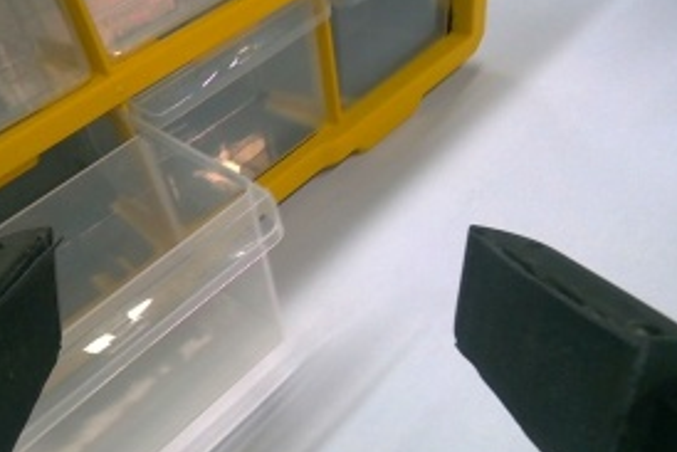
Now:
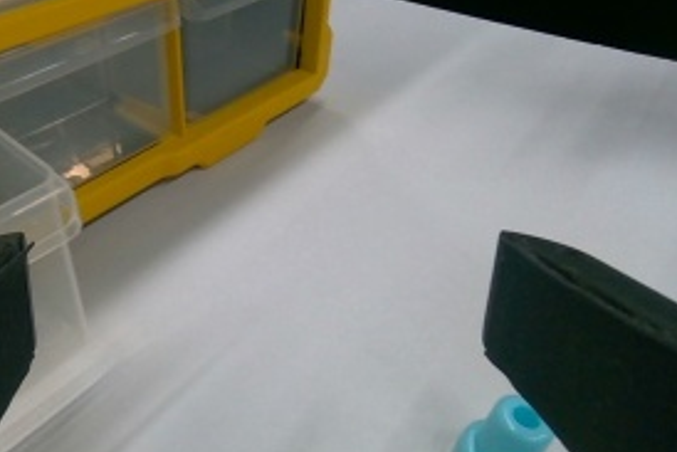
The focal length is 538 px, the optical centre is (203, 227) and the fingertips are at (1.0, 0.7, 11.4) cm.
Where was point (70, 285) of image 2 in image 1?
[267, 287]
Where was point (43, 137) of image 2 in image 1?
[200, 144]
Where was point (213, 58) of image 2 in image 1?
[363, 39]
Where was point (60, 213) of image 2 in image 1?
[262, 222]
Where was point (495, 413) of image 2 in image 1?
out of view
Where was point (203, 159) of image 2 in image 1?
[362, 143]
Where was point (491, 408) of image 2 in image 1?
out of view
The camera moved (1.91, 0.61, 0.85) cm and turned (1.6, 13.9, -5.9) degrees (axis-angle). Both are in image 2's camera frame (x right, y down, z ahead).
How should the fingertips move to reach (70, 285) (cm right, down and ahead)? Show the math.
Match in image 1: (267, 287)
Lens distortion: small
With the camera's turn undone = (267, 287) rotated by (-1.6, -13.9, 5.9) degrees = (129, 302)
Disparity in x = 129 − 70 = 59 px
Pixels from centre = 129 − 203 = -74 px
Depth = (focal length × move right − pixels from centre × move ahead) ÷ disparity = (538 × 1.91 − (-74) × 0.85) ÷ 59 = (1027.58 − (-62.9)) ÷ 59 = 1090.48 ÷ 59 = 18.5 cm
Right of the camera = (x − centre x) × depth ÷ focal length = (70 − 203) × 18.5 ÷ 538 = -4.6 cm
Down from the camera = (y − centre y) × depth ÷ focal length = (285 − 227) × 18.5 ÷ 538 = 2.0 cm
Offset = (right, down, depth) − fingertips = (-4.6, 2.0, 18.5) − (1.0, 0.7, 11.4) = (-5.6, 1.3, 7.1) cm
Between the fingers? no
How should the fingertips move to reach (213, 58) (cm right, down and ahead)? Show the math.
Match in image 1: (363, 39)
Lens distortion: small
With the camera's turn undone = (363, 39) rotated by (-1.6, -13.9, 5.9) degrees = (244, 74)
Disparity in x = 244 − 213 = 31 px
Pixels from centre = 244 − 203 = 41 px
Depth = (focal length × move right − pixels from centre × move ahead) ÷ disparity = (538 × 1.91 − 41 × 0.85) ÷ 31 = (1027.58 − 34.85) ÷ 31 = 992.73 ÷ 31 = 32.0 cm
Right of the camera = (x − centre x) × depth ÷ focal length = (213 − 203) × 32.0 ÷ 538 = 0.6 cm
Down from the camera = (y − centre y) × depth ÷ focal length = (58 − 227) × 32.0 ÷ 538 = -10.1 cm
Offset = (right, down, depth) − fingertips = (0.6, -10.1, 32.0) − (1.0, 0.7, 11.4) = (-0.4, -10.8, 20.6) cm
Between the fingers? no
